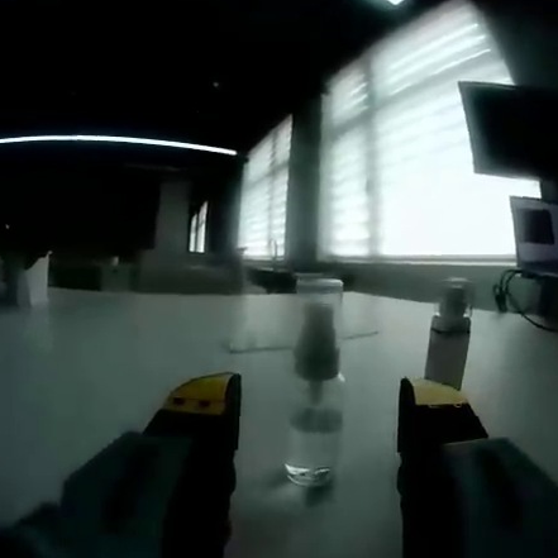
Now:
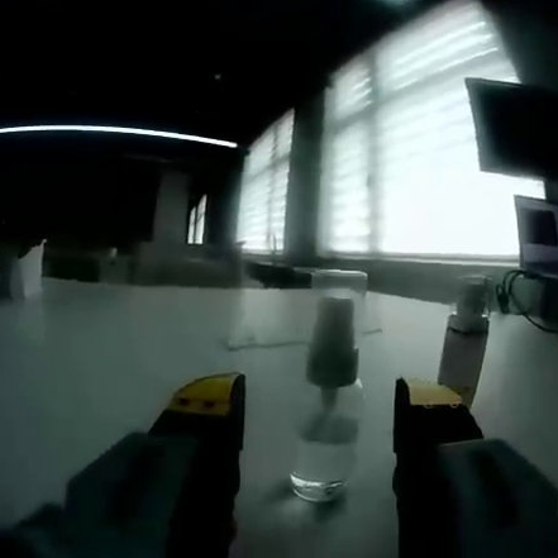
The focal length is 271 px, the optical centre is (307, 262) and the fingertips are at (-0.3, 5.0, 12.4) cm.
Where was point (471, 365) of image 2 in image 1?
[453, 363]
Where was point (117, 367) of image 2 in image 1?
[124, 370]
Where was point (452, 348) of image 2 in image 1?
[435, 348]
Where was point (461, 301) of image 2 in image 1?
[443, 303]
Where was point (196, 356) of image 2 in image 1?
[198, 359]
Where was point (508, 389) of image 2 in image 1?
[505, 387]
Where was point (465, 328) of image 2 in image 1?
[446, 328]
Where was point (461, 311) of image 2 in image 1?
[443, 312]
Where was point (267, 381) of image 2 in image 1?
[265, 382]
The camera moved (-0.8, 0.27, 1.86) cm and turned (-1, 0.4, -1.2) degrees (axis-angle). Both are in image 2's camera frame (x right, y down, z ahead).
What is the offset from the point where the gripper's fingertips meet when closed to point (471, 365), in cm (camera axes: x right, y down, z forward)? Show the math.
Match in image 1: (453, 363)
Lens distortion: too large to triangulate
Depth by eye ≈ 16.3 cm
Right of the camera ≈ 12.1 cm
Down from the camera ≈ 7.6 cm
From the fingertips = (right, down, depth) − fingertips = (12.1, 7.6, 16.3) − (-0.3, 5.0, 12.4) = (12.4, 2.6, 3.9) cm
Between the fingers? no
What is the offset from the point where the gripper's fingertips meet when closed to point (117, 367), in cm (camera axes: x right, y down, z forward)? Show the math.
Match in image 1: (124, 370)
Lens distortion: too large to triangulate
Depth by eye ≈ 22.6 cm
Right of the camera ≈ -20.9 cm
Down from the camera ≈ 11.5 cm
From the fingertips = (right, down, depth) − fingertips = (-20.9, 11.5, 22.6) − (-0.3, 5.0, 12.4) = (-20.6, 6.5, 10.2) cm
Between the fingers? no
